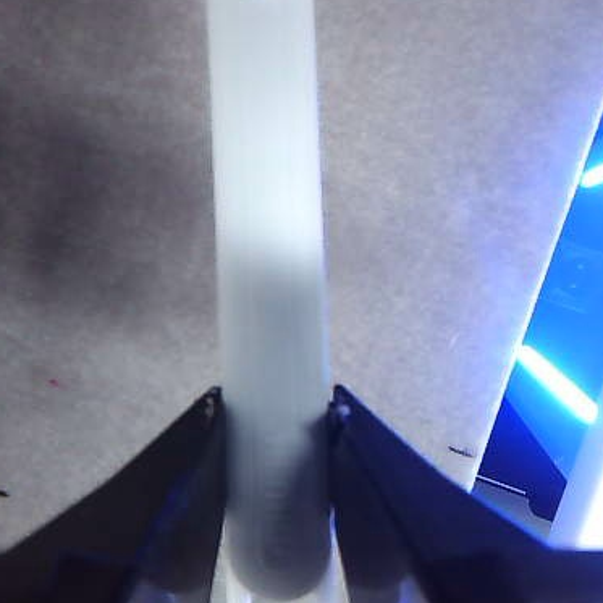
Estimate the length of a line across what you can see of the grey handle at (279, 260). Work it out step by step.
True span ≈ 1.7 cm
Edge pixels: (217, 263), (324, 259)
Span in pixels = √((324 - 217)² + (263 - 259)²) = 107 px
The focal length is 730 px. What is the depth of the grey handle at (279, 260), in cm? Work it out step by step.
Distance = focal length × true span / span in pixels = 730 × 1.7 / 107 = 11.6 cm
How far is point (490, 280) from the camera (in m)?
0.246
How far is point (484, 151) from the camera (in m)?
0.244
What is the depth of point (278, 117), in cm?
11.3
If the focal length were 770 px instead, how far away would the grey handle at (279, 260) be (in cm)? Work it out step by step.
Distance = focal length × true span / span in pixels = 770 × 1.7 / 107 = 12.2 cm
